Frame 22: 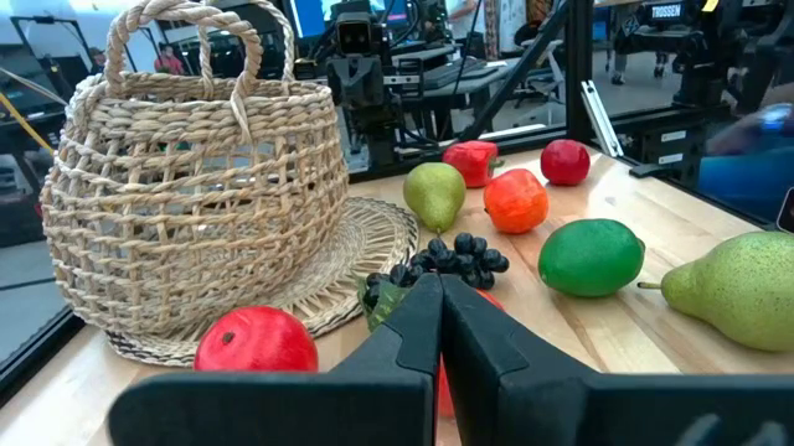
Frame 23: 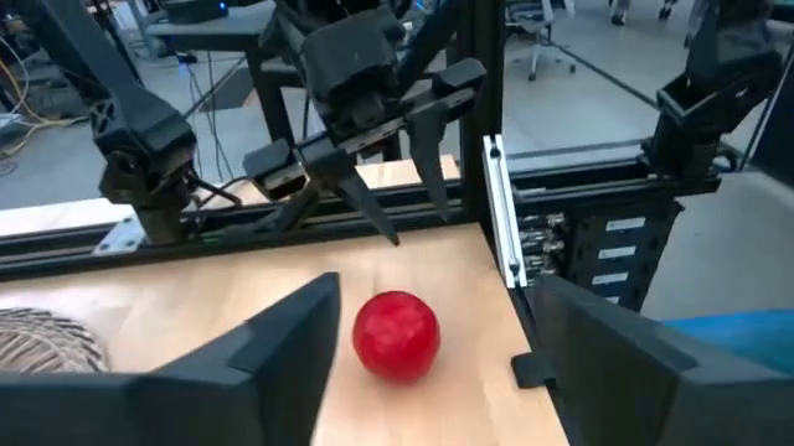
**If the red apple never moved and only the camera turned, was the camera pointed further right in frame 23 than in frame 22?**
Yes.

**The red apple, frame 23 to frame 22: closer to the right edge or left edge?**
Right edge.

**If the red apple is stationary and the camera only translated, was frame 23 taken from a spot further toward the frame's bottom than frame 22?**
No.

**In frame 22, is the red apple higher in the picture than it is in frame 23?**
Yes.

